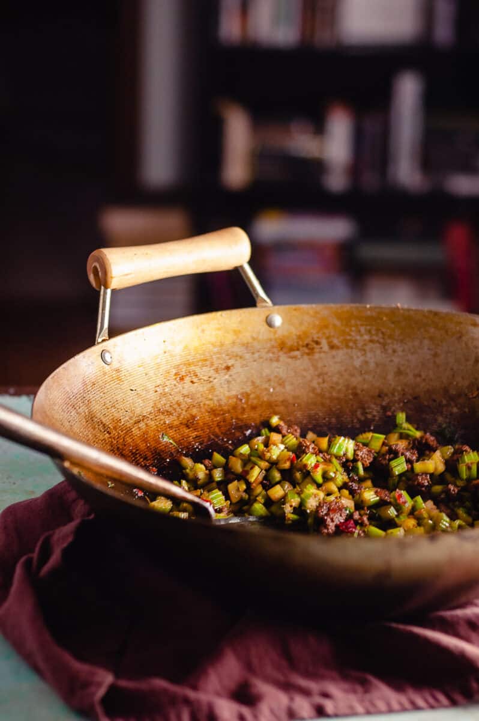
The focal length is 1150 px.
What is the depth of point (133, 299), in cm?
252.9
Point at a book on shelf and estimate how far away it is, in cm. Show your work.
Position in the image: (406, 132)
Opposite edges: (406, 190), (407, 69)
Apparent size = √((407 − 406)² + (190 − 69)²) = 121 px
Real size ≈ 23.5 cm
Distance from the camera = focal length × real size ÷ apparent size = 1150 × 23.5 ÷ 121 = 223.3 cm
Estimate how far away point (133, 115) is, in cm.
256.2
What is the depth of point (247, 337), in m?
1.29
